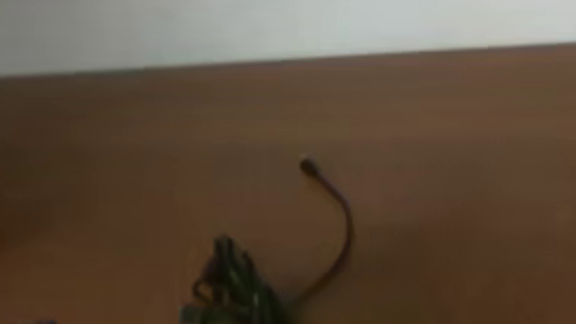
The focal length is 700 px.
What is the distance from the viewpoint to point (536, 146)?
1.783 feet

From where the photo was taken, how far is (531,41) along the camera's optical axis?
672 mm

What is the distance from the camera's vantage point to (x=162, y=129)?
77.6 cm

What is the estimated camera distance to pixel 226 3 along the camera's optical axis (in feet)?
2.637

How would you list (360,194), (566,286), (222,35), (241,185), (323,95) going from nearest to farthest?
(566,286) < (360,194) < (241,185) < (323,95) < (222,35)

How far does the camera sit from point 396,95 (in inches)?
26.56

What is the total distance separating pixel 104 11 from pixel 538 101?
1.810 feet

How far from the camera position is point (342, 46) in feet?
2.548

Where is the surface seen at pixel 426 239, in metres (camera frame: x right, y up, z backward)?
(0.103, -0.057, -0.510)

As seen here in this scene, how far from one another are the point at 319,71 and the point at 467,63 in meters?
0.169

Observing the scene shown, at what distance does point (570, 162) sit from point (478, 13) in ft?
0.729

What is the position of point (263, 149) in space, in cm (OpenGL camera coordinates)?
(-2.1, 1.3, -68.2)

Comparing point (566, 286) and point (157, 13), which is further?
point (157, 13)

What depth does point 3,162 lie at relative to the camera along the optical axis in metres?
0.839

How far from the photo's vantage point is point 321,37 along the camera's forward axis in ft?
2.564

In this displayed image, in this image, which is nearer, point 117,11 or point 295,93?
point 295,93

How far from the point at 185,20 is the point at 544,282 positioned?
1.821 ft

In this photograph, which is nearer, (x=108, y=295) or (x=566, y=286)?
(x=566, y=286)

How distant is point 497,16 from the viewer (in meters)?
0.670

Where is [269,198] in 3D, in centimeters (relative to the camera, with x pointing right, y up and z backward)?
(-1.3, -3.1, -61.7)

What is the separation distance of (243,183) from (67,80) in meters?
0.422

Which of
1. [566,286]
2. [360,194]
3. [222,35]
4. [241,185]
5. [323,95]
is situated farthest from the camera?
[222,35]

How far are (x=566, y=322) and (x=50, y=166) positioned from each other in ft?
1.885
